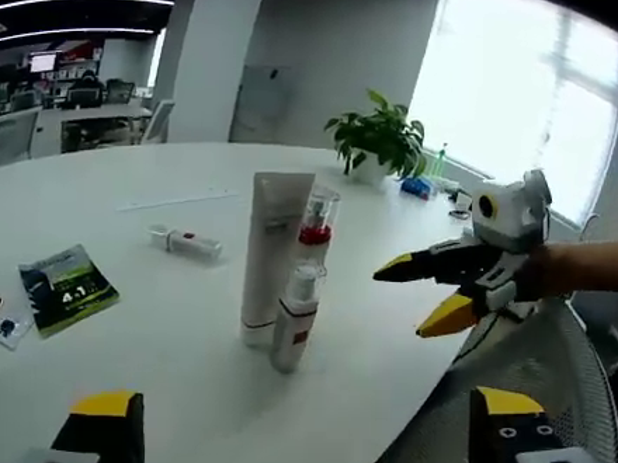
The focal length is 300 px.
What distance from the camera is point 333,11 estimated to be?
2.662 metres

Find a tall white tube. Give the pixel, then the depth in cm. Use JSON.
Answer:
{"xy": [273, 254], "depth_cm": 25.6}

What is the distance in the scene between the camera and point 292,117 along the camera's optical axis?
10.736 ft

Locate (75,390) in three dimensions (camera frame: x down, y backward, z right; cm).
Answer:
(14.0, -18.1, -21.9)

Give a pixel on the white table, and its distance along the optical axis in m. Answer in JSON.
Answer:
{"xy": [63, 202], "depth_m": 0.476}

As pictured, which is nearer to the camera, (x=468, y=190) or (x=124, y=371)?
(x=124, y=371)

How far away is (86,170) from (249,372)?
763mm

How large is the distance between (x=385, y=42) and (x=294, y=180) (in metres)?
2.894

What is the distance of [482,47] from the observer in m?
1.837

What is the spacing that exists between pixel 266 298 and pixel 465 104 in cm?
252.5

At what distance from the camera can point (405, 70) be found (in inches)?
91.84

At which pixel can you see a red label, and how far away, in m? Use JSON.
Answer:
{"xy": [299, 330], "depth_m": 0.254}

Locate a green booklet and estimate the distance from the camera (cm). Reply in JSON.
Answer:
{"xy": [66, 291], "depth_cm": 27.9}

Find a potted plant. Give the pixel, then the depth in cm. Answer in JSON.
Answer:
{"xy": [381, 136], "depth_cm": 101.1}

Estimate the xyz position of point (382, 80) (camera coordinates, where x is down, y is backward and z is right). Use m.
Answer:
(-1.436, -2.493, 0.685)

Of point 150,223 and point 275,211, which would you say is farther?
point 150,223

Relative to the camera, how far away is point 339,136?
112.8 cm

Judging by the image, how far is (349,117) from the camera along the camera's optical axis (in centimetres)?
108.0

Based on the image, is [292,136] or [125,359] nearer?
[125,359]

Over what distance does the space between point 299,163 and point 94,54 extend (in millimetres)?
6153

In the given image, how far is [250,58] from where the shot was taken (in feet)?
11.746

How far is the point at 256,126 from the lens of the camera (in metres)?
3.560

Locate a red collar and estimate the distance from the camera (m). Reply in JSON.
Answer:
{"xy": [315, 232], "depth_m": 0.288}
